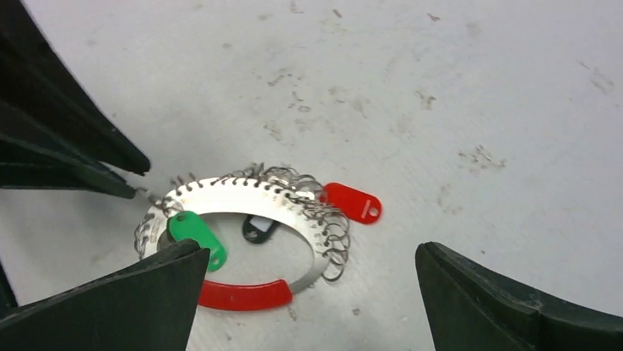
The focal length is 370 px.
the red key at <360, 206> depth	0.281 m
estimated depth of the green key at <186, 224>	0.264 m
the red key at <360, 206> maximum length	0.044 m
